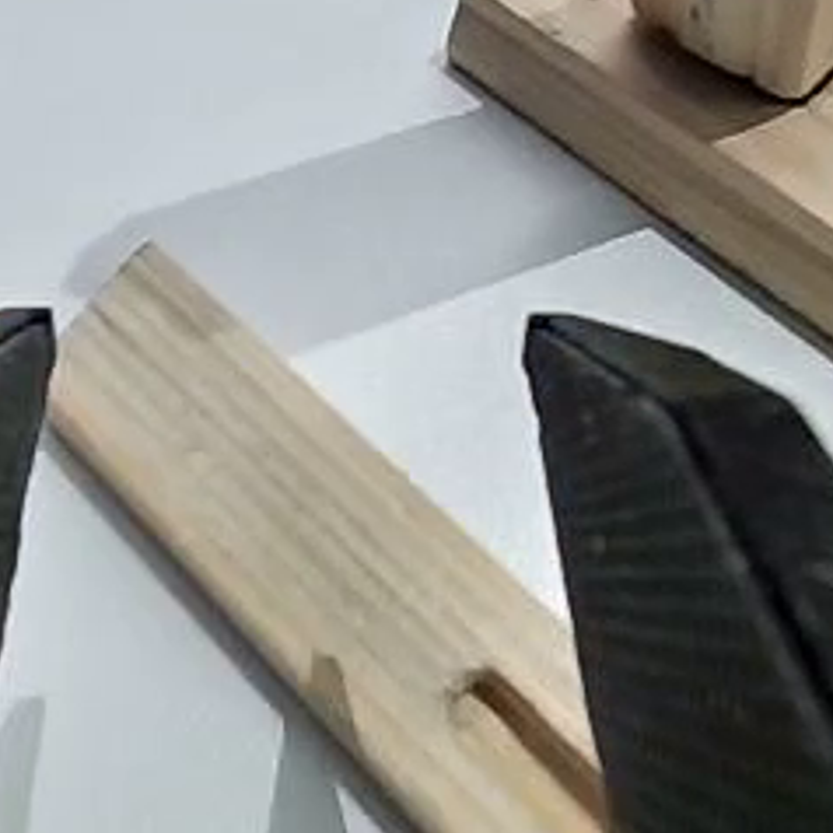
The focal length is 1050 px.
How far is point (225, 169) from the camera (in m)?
0.230
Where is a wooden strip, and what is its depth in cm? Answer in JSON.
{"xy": [418, 649], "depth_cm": 16.3}
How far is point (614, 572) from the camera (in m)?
0.080
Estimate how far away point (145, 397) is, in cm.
18.6
